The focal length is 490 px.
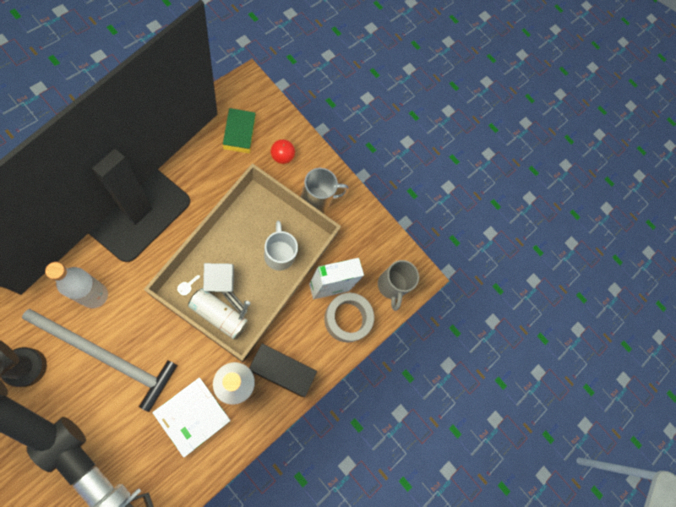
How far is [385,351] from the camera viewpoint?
210.1cm

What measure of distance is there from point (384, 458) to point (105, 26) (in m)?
2.301

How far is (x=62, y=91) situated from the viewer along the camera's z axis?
2.178 metres

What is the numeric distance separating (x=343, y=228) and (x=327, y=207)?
0.232 ft

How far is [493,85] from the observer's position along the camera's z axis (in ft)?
8.466

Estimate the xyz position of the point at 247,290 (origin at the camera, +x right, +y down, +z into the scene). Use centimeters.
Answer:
(-21.4, 8.7, 116.0)

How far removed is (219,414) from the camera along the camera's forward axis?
3.454ft

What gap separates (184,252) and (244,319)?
0.678 feet

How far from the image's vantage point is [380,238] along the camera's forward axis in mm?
1255

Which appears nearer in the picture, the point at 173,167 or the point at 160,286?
the point at 160,286

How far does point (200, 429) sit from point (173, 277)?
13.55 inches

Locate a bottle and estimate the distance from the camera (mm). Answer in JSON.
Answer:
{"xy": [233, 383], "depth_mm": 816}

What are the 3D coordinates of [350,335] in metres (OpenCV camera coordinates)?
(0.028, 0.187, 1.126)

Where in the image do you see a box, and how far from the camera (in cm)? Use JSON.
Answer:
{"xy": [335, 278], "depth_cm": 102.7}

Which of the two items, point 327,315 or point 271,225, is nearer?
point 327,315

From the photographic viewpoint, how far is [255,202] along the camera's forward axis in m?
1.223

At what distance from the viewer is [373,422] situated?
2012mm

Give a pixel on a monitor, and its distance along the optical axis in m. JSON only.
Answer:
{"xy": [91, 162], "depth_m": 0.886}

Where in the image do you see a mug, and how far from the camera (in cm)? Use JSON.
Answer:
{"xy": [400, 280], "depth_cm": 122.9}

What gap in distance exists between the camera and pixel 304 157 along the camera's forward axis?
1.282 meters

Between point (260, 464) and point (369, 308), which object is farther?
point (260, 464)
